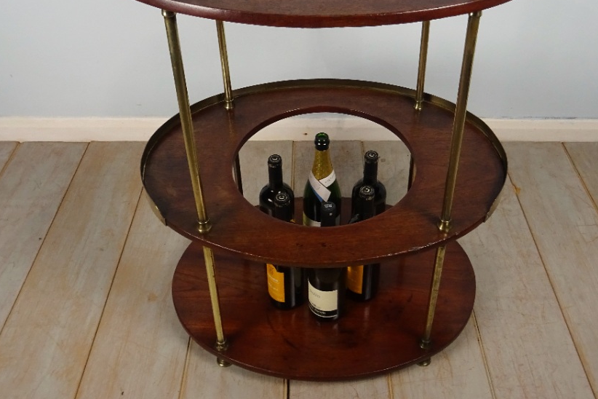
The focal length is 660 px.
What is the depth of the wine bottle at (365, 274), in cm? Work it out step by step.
Endpoints: (371, 186), (360, 300)
Actual size ≈ 25.5 cm
Size in pixels = √((371 - 360)² + (300 - 186)²) = 115 px
Distance = focal length × actual size / size in pixels = 660 × 25.5 / 115 = 146.3 cm
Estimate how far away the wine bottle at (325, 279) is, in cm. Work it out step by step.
Endpoints: (326, 201), (326, 320)
Actual size ≈ 25.5 cm
Size in pixels = 320 - 201 = 119 px
Distance = focal length × actual size / size in pixels = 660 × 25.5 / 119 = 141.4 cm
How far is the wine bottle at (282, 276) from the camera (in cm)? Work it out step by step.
Endpoints: (278, 192), (286, 308)
Actual size ≈ 25.8 cm
Size in pixels = √((286 - 278)² + (308 - 192)²) = 116 px
Distance = focal length × actual size / size in pixels = 660 × 25.8 / 116 = 146.8 cm
